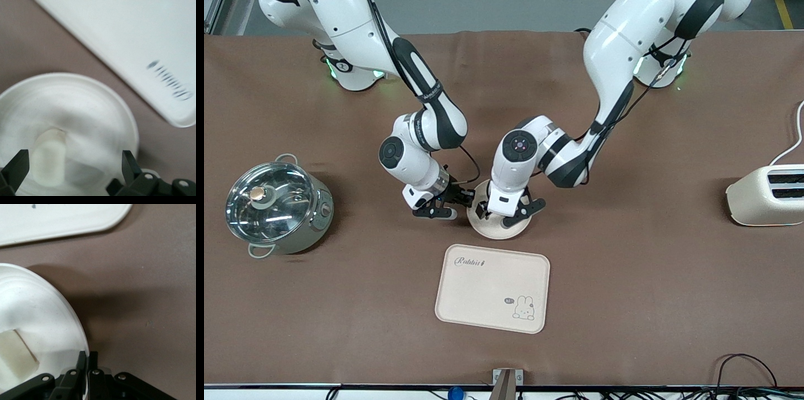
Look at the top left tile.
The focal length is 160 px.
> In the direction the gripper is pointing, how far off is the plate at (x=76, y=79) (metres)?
0.030 metres
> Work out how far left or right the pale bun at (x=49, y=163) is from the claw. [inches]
1.1 inches left
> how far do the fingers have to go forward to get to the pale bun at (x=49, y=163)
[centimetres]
0.7 centimetres
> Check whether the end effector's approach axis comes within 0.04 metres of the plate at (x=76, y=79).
nope
